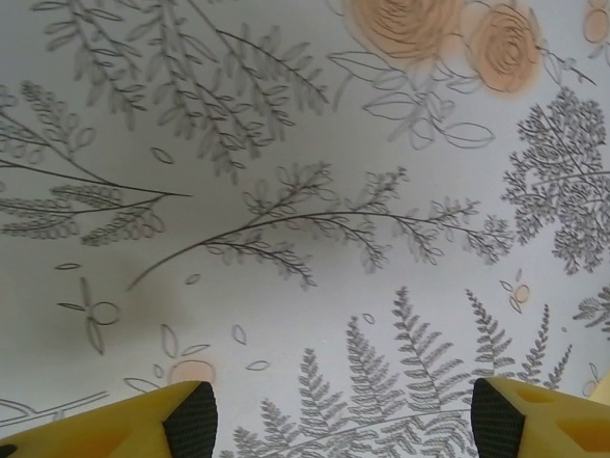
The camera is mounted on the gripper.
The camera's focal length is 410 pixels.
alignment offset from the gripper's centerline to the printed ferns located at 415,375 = Right 1.1 in, down 1.4 in.
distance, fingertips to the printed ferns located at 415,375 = 2.5 in.
